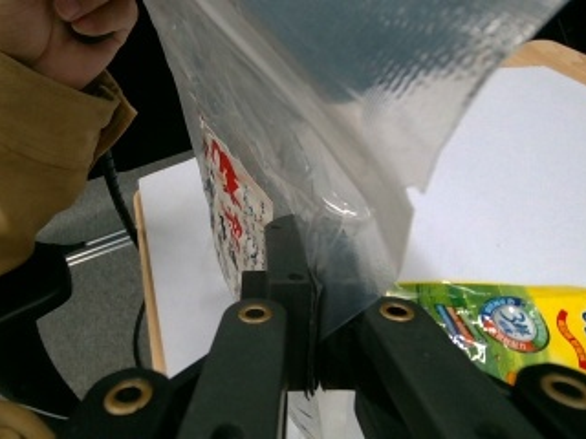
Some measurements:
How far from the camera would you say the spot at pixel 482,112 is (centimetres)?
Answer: 44.9 cm
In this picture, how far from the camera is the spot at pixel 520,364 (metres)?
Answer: 0.250 m
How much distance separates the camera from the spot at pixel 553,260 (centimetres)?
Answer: 31.7 cm
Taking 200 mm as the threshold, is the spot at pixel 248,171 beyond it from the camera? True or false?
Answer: false
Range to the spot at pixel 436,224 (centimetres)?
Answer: 35.6 cm
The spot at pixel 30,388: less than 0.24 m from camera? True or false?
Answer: false
